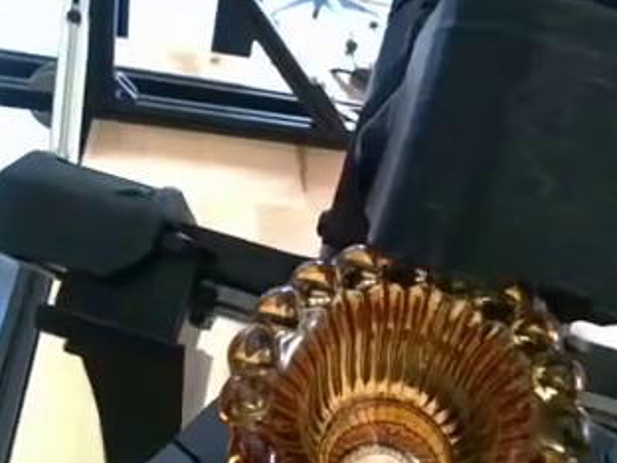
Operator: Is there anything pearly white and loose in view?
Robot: No, no loose pearls can be seen.
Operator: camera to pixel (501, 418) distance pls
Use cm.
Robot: 7.0 cm.
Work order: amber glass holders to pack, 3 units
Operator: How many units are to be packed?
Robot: 3 units
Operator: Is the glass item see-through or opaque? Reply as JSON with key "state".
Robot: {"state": "see-through"}
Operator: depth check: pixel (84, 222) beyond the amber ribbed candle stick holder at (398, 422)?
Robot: Yes.
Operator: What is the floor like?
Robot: Pale, wood-like floor
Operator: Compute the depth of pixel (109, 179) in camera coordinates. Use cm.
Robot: 13.0 cm.
